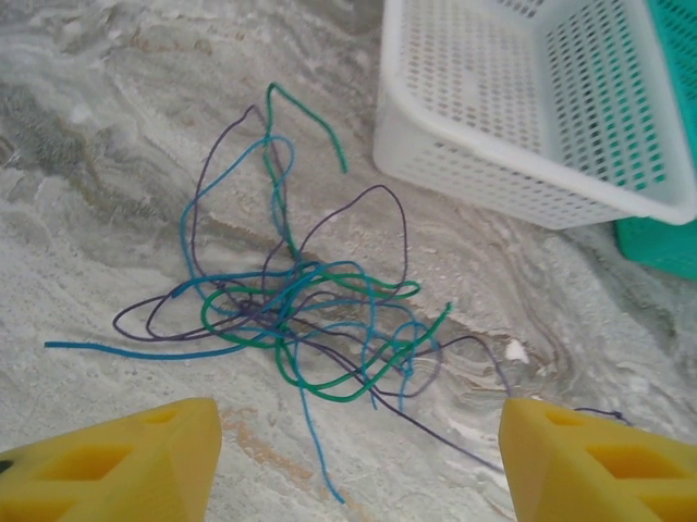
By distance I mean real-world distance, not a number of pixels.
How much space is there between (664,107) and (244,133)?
1.130ft

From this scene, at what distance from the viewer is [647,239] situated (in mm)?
393

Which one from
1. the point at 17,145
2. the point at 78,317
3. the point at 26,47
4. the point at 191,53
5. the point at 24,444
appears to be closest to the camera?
the point at 24,444

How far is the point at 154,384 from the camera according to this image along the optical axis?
0.234m

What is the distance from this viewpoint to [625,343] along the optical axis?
1.255ft

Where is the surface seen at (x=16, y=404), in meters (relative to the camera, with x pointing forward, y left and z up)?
(0.209, 0.167, -0.070)

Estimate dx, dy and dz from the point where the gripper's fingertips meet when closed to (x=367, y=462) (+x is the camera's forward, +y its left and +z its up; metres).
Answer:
(0.168, -0.007, -0.088)

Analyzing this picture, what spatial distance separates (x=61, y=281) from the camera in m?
0.235

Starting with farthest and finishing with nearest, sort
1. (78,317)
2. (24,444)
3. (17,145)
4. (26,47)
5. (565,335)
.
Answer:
(565,335) → (26,47) → (17,145) → (78,317) → (24,444)

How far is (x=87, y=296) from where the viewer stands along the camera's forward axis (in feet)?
0.778

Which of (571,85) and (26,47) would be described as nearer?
(26,47)

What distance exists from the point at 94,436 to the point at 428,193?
0.320 metres

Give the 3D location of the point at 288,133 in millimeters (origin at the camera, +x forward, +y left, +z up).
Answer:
(329, 51, 99)

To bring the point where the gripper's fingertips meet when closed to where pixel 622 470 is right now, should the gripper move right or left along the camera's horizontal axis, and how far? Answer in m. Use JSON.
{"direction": "right", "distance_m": 0.043}

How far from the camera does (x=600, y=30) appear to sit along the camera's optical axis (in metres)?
0.429

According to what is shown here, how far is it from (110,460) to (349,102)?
34.0cm

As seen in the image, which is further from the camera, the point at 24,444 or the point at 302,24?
the point at 302,24

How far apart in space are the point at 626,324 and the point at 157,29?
470 millimetres

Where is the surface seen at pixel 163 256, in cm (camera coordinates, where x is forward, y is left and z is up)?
(26.1, 11.6, 0.3)

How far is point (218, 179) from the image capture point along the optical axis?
0.293m

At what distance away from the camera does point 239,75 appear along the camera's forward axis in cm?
33.2

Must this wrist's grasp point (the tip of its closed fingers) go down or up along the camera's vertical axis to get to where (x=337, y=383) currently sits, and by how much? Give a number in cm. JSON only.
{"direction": "down", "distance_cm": 4.2}

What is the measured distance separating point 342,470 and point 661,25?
48.5 centimetres

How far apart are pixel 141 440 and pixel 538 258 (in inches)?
14.60

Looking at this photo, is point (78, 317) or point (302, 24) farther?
point (302, 24)

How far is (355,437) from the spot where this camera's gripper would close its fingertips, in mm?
186

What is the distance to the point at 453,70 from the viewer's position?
1.389 ft
